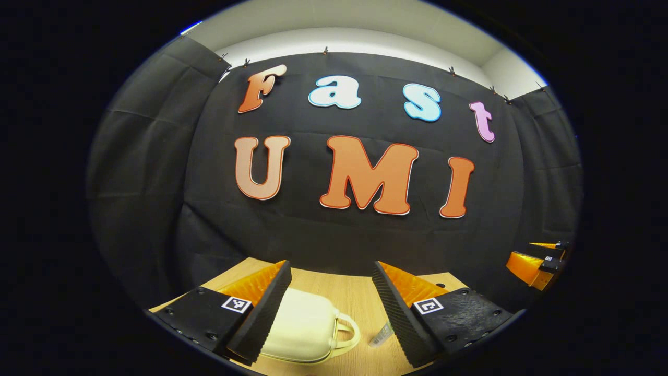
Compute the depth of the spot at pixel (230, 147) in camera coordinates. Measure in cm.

approximately 70.5 centimetres

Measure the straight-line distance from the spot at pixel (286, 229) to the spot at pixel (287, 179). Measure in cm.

approximately 25.7 centimetres

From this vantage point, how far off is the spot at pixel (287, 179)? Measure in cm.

approximately 68.6 centimetres

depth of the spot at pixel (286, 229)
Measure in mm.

approximately 718 millimetres

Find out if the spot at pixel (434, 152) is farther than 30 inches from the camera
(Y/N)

N

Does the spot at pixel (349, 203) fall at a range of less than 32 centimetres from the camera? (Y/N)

N

